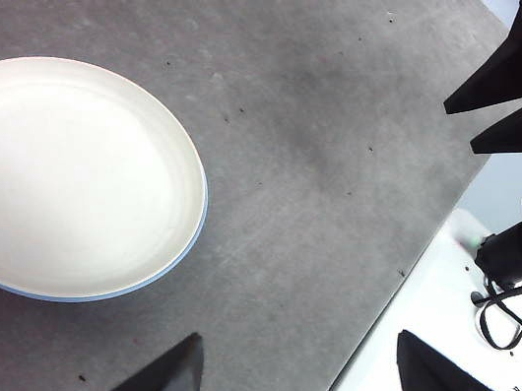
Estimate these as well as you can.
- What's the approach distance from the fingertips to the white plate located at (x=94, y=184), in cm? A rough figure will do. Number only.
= 22
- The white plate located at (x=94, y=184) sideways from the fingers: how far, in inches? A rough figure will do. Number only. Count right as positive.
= -6
